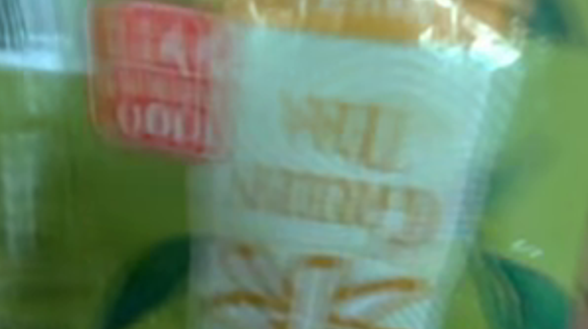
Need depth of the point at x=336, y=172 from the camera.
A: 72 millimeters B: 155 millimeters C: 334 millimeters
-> A
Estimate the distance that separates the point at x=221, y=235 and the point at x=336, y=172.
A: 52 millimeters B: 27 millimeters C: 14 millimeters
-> C
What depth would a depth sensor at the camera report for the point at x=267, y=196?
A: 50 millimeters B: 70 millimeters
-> B
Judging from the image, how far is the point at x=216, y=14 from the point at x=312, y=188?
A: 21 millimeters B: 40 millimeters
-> A
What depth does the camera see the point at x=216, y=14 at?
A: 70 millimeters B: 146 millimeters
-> A
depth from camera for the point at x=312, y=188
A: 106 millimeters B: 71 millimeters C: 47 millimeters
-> B
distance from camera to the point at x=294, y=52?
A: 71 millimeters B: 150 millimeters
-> A
